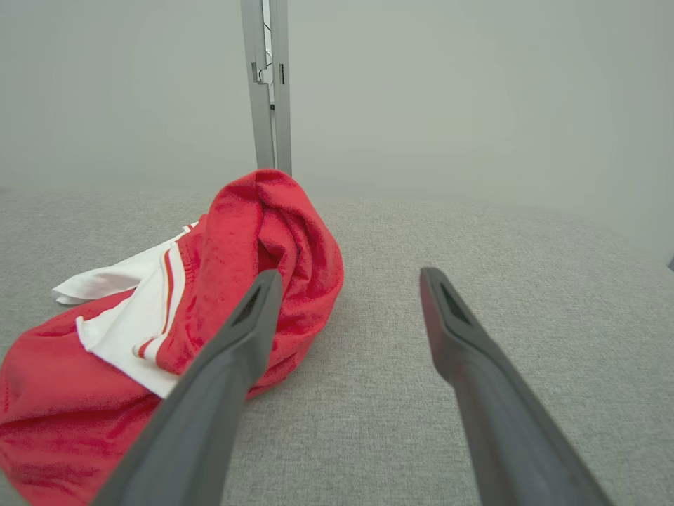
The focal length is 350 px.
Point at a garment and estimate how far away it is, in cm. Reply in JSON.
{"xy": [70, 406], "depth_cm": 16.5}
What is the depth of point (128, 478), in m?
0.052
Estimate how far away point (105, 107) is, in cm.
70.4
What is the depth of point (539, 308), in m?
0.284
